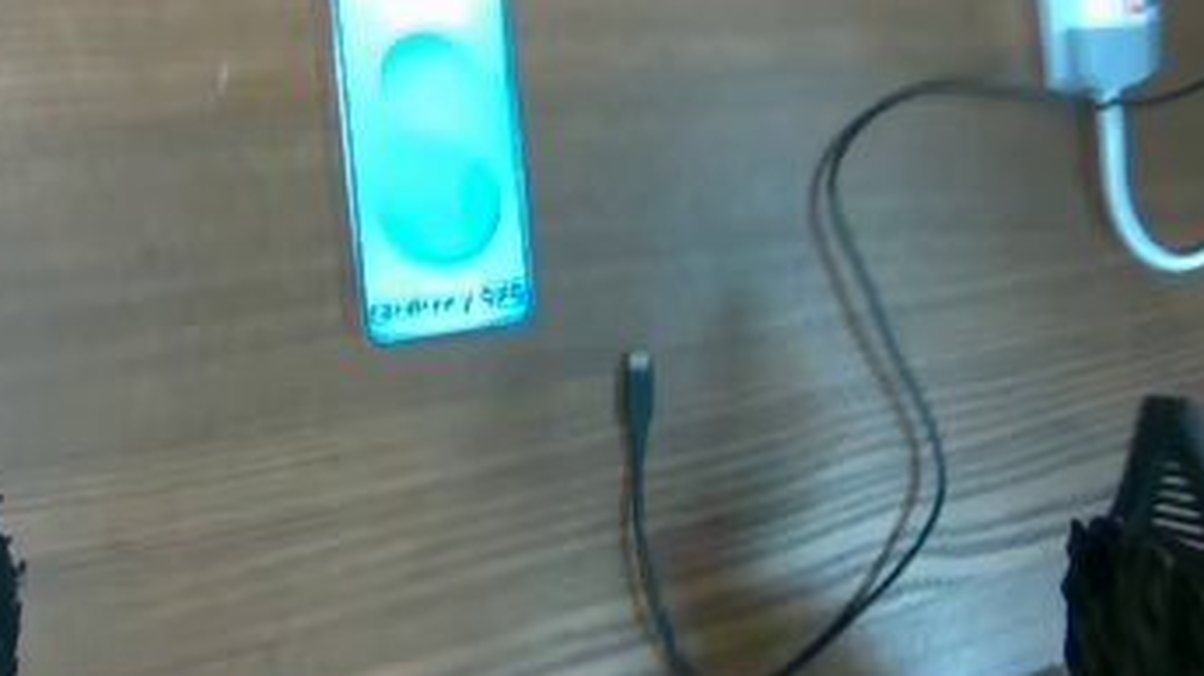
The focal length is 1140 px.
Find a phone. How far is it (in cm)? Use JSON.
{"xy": [418, 8], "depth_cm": 44.9}
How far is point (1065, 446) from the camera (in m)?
0.596
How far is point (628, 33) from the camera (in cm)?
49.5
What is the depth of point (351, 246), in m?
0.439
